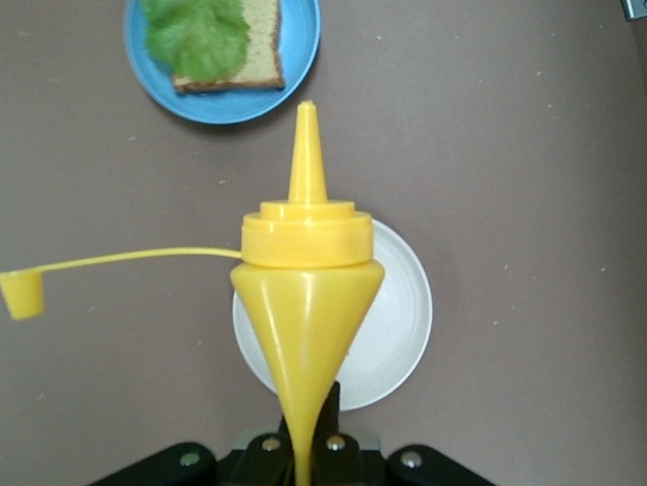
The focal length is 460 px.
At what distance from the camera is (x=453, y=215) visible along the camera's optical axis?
1.546 ft

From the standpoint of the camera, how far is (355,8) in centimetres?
48.0

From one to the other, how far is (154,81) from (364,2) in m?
0.232

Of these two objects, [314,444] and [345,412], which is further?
[345,412]

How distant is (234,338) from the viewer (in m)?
0.493

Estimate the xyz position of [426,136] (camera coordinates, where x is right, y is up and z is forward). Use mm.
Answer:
(107, 110, 474)

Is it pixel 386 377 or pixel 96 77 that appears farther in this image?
pixel 96 77

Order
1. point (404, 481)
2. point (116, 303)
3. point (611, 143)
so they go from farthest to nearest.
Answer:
point (116, 303) > point (611, 143) > point (404, 481)

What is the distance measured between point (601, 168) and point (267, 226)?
0.452m

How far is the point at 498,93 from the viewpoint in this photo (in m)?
0.467

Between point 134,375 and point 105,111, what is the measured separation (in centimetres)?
28.5

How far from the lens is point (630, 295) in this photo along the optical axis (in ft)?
1.492

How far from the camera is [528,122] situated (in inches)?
18.26

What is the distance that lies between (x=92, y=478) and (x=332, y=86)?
19.40 inches

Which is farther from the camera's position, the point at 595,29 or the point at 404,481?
the point at 595,29

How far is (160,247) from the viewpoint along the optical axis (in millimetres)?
501

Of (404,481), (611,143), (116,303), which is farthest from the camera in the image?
(116,303)

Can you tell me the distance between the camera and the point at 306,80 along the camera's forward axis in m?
0.486

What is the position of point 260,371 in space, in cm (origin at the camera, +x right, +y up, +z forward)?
(-6.3, -13.0, 47.0)

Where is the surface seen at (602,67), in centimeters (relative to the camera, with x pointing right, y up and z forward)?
(28.7, 18.1, 45.7)

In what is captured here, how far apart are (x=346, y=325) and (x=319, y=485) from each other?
0.040m

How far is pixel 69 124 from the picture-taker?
509mm

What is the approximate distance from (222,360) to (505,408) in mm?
300
